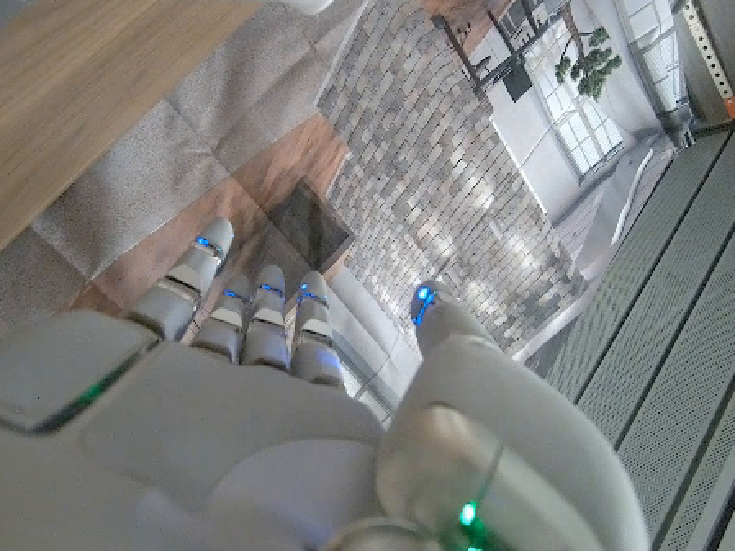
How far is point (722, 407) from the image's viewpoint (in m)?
1.22

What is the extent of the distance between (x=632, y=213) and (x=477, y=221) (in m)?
0.48

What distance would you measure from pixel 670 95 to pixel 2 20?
1.24m

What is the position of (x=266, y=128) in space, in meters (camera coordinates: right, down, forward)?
(-0.148, -0.197, 0.516)

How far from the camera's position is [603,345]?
1.60 m

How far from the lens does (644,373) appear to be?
1.43m

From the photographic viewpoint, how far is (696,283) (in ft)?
4.98

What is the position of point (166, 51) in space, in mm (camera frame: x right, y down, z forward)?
(-211, -217, 365)

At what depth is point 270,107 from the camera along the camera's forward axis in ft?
1.70

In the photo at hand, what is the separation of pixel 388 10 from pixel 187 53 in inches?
14.20

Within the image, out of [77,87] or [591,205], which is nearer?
[77,87]

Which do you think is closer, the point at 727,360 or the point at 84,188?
the point at 84,188

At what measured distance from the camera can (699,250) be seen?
1.59 meters

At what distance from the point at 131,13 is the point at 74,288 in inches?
11.95

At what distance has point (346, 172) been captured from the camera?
57.7 cm

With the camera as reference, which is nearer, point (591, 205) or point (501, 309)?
point (501, 309)

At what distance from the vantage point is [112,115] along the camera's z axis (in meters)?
0.37

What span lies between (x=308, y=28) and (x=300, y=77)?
71 mm

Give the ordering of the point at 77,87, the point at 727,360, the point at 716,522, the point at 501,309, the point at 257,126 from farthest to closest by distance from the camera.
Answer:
the point at 727,360, the point at 716,522, the point at 501,309, the point at 257,126, the point at 77,87

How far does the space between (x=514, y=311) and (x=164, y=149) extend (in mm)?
674

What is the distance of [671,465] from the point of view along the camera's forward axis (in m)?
1.21

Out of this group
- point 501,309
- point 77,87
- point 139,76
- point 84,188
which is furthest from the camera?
point 501,309

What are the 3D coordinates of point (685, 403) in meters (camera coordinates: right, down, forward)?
(1.040, 0.391, 1.287)
